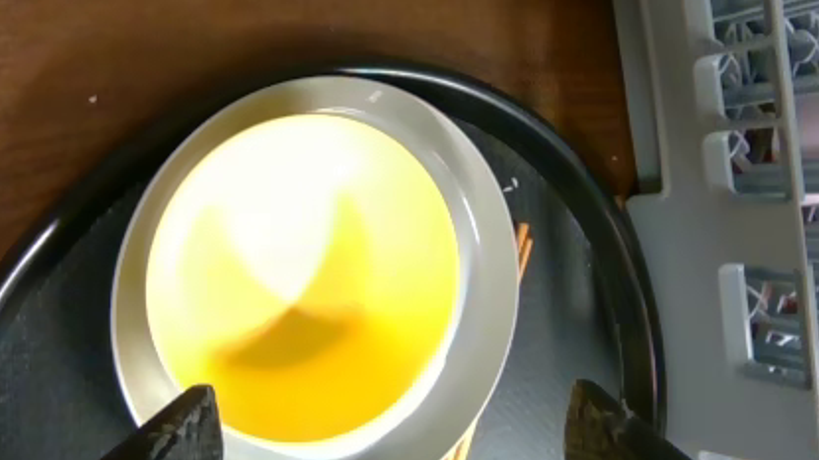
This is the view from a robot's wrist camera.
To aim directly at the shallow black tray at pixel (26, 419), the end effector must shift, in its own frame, down.
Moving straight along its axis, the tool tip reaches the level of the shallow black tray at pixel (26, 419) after 0.10 m.
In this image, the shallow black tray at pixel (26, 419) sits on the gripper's left.
